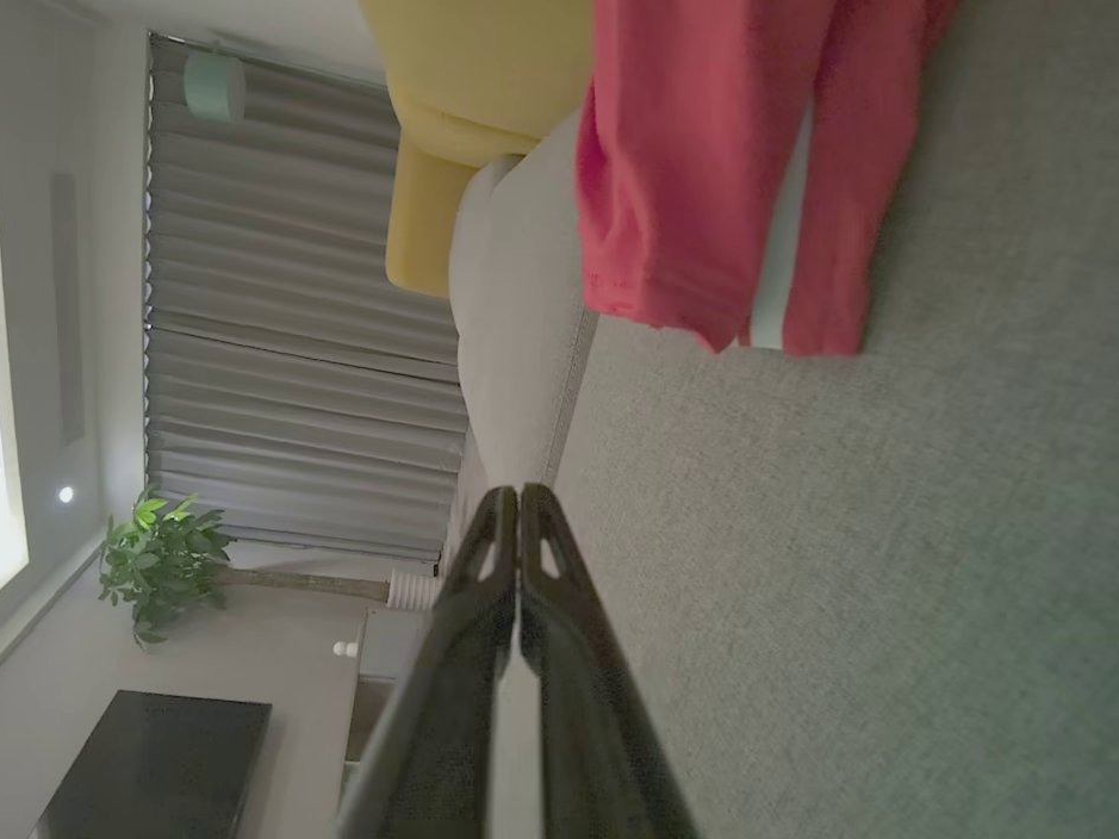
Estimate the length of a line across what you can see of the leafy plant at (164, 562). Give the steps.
Physical size ~ 70.3 cm
Opposite edges: (157, 641), (169, 510)
Size in pixels = sqrt((169 - 157)**2 + (641 - 510)**2) = 132 px
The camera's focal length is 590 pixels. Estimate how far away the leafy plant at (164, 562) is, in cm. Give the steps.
Depth = focal length * physical size / size in pixels = 590 * 70.3 / 132 = 314.2 cm
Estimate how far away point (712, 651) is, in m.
0.20
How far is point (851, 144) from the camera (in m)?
0.14
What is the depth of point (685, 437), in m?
0.23
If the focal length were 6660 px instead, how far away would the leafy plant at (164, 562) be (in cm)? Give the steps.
Depth = focal length * physical size / size in pixels = 6660 * 70.3 / 132 = 3547.0 cm
